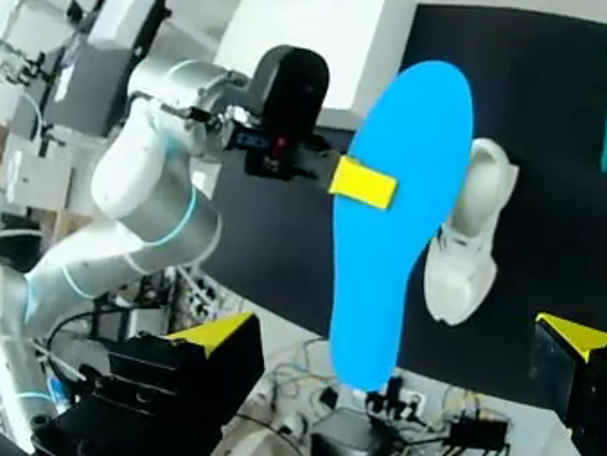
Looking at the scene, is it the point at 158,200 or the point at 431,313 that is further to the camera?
the point at 431,313

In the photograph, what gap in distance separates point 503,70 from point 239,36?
0.550 meters

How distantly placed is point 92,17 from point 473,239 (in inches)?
90.28

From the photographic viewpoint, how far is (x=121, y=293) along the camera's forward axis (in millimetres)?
1966

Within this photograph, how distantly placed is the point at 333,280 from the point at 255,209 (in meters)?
0.245

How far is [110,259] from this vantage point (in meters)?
0.457

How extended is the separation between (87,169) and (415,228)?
359.3cm

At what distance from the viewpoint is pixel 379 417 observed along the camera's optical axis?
1264mm

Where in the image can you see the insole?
(388, 214)

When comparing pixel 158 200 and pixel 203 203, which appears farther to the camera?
pixel 203 203

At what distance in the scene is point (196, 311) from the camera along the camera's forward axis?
1957 millimetres

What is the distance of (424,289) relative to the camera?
0.589 metres

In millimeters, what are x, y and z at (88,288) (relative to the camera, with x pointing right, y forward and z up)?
(-314, 483, -92)

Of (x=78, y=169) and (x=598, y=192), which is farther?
(x=78, y=169)

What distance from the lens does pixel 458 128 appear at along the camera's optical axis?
22.1 cm

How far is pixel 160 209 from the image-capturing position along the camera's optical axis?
1.323 ft

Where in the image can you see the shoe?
(473, 221)

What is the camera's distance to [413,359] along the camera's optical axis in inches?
24.37

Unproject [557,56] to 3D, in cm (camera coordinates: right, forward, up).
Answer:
(43.7, 50.9, 30.2)
